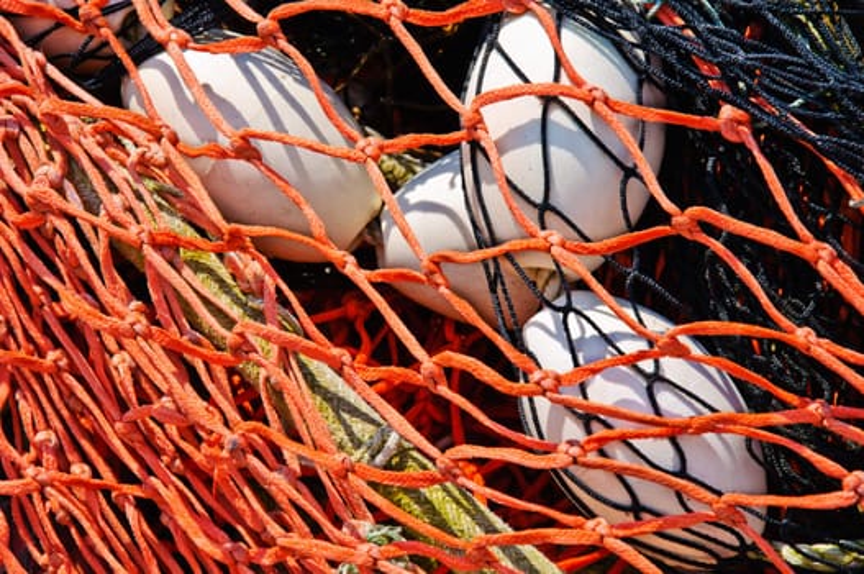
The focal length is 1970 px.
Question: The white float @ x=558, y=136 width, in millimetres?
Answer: 88 millimeters

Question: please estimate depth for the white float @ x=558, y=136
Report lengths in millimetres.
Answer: 871 millimeters

